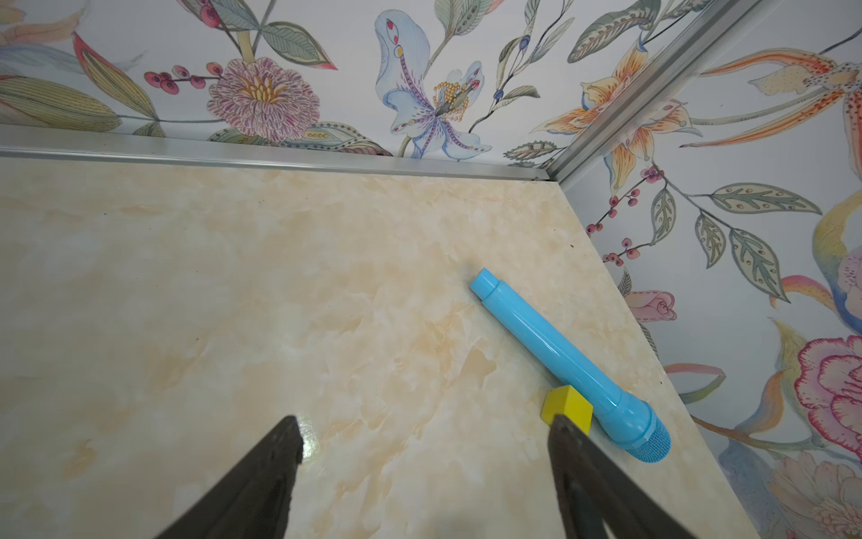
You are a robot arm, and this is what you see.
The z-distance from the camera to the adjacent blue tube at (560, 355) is 289 mm.
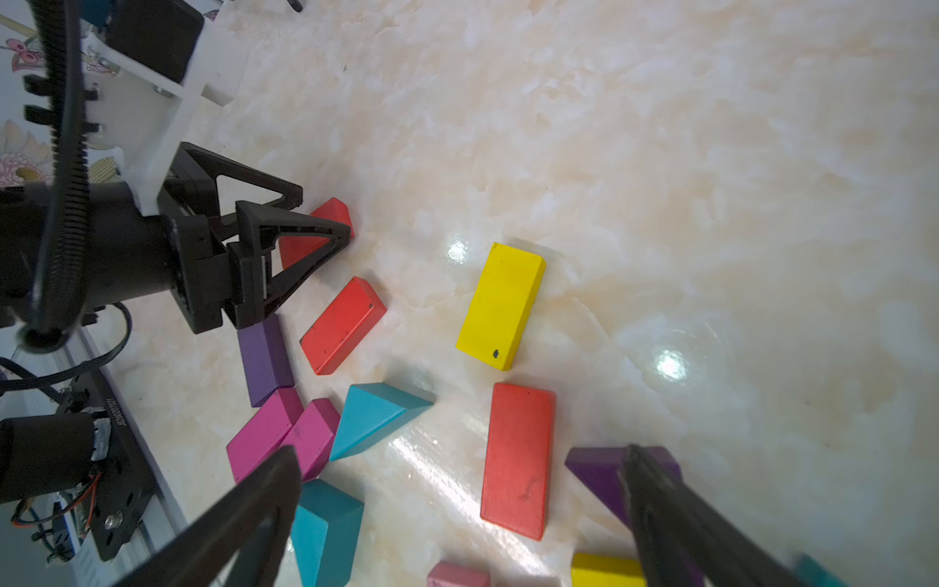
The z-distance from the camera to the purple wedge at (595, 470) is 129 mm.
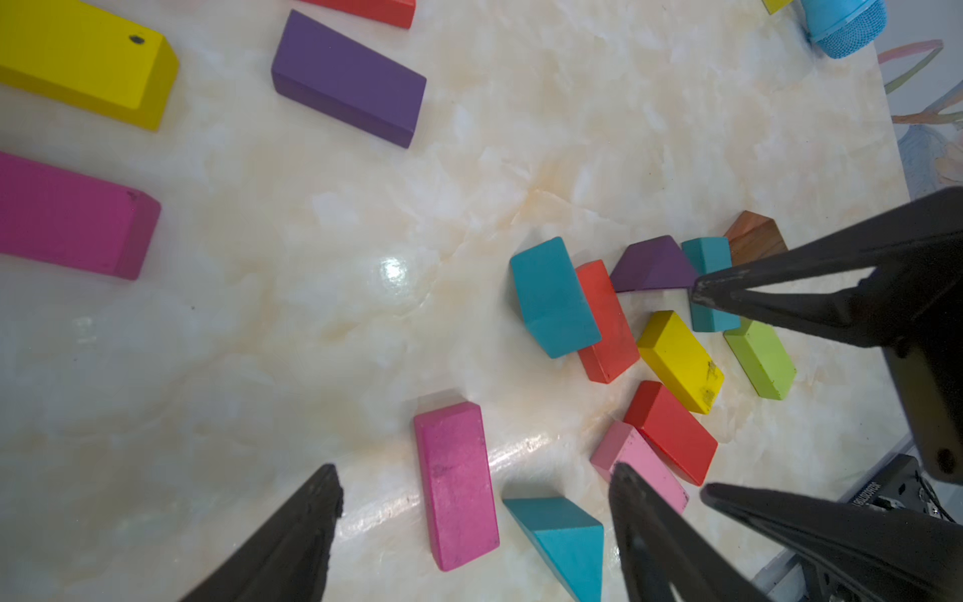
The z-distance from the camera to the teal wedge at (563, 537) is 148 mm.
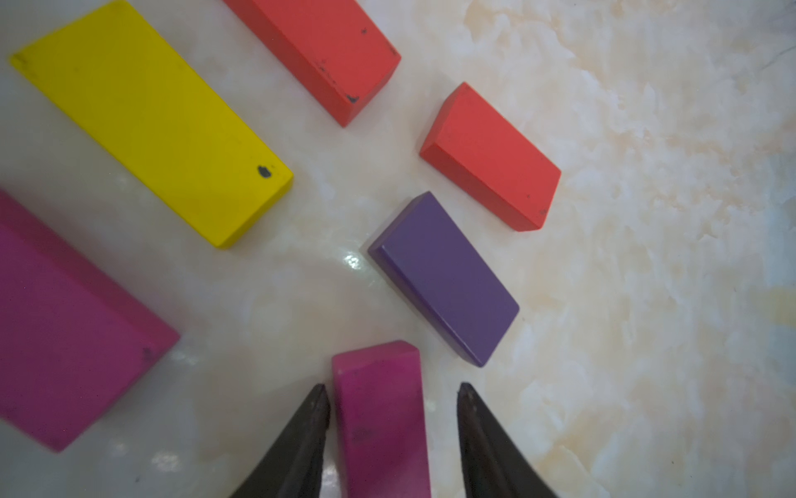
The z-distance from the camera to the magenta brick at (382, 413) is 84 mm.
